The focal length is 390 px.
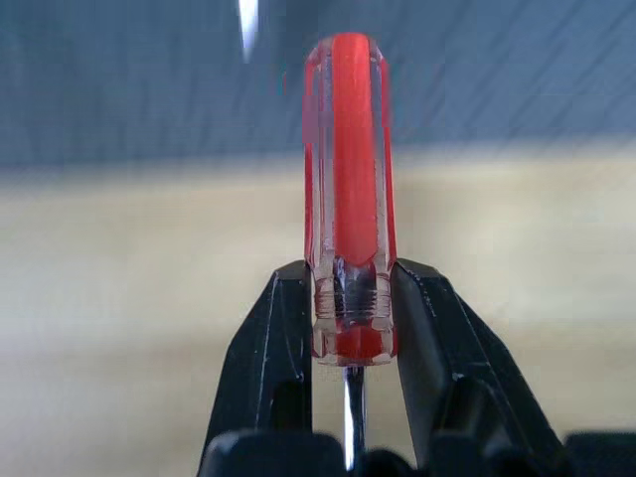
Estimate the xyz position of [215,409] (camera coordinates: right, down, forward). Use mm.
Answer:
(-16, 26, 61)

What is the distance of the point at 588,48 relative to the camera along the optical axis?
0.19m

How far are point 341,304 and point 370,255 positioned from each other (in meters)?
0.01

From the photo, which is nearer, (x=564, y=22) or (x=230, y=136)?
(x=564, y=22)

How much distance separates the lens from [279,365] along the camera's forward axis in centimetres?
6.6

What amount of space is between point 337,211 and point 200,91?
0.14 metres

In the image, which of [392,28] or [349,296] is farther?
[392,28]

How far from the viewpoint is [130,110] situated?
8.23 inches

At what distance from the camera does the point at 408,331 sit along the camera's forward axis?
0.271 feet

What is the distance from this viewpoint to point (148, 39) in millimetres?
175

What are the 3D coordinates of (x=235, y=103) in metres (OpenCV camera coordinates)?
(-0.044, -0.073, 0.207)

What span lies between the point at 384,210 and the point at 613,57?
0.18 m

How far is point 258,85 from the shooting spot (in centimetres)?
19.8

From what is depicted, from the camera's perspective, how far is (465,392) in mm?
64

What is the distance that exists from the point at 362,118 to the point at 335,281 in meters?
0.04

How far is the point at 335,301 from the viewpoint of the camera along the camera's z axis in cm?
9.3

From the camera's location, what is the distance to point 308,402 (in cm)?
6.5

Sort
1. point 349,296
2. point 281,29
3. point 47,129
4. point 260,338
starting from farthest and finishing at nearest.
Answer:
point 47,129 → point 281,29 → point 349,296 → point 260,338

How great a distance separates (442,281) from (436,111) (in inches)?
6.27

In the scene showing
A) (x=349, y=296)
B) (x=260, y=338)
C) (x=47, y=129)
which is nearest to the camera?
(x=260, y=338)

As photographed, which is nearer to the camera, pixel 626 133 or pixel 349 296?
pixel 349 296

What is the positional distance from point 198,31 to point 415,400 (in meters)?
0.17

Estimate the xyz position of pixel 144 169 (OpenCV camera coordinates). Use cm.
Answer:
(-9.3, -3.9, 20.9)
